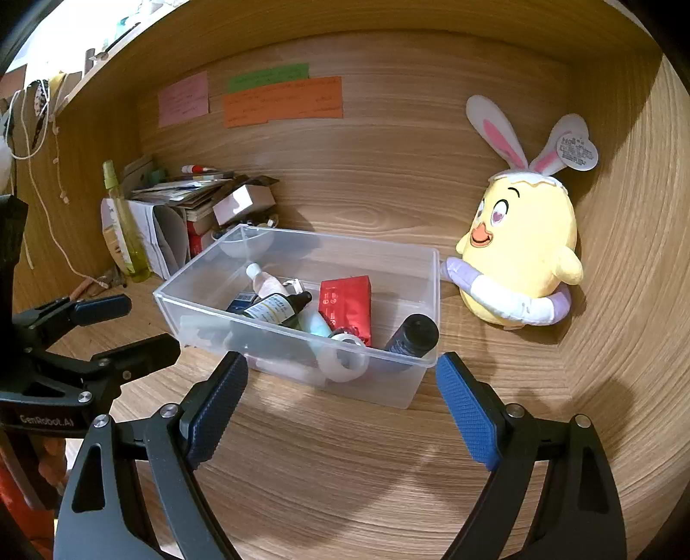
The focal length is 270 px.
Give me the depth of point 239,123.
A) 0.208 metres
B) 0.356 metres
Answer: B) 0.356 metres
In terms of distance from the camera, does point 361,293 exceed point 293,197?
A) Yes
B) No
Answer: B) No
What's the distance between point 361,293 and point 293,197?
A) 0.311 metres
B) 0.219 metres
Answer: B) 0.219 metres
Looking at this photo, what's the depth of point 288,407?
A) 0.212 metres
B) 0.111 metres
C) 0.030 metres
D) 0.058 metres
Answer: A) 0.212 metres
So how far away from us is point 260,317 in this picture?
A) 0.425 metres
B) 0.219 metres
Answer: B) 0.219 metres
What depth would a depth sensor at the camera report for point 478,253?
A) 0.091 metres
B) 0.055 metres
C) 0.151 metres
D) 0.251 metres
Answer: D) 0.251 metres
